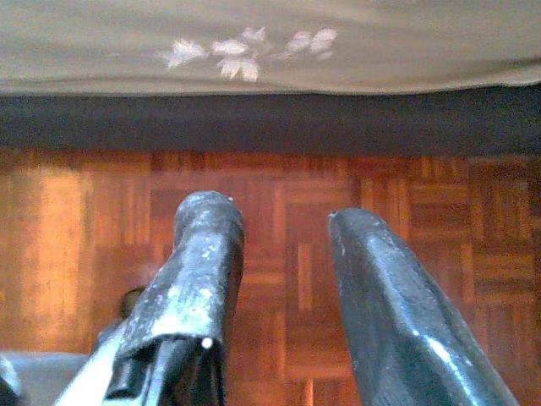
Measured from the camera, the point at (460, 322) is 0.061 m away.
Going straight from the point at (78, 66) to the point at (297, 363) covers 0.662 m.
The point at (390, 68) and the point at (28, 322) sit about 0.818 m from each other.
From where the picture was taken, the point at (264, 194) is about 0.720 m away.
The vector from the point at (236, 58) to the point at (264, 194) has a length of 0.361 m.
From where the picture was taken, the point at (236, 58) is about 0.395 m away.
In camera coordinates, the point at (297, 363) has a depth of 0.717 m.
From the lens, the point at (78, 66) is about 0.390 m away.
